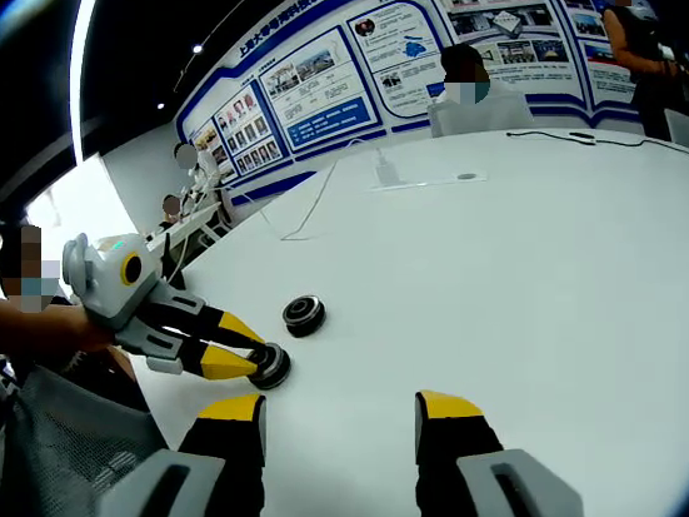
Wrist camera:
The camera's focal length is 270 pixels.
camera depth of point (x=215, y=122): 3.06 metres
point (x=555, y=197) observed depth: 0.29 metres
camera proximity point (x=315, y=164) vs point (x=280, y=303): point (x=280, y=303)
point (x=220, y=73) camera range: 2.47 metres
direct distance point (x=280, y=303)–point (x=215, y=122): 3.80 metres
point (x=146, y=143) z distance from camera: 3.20 metres
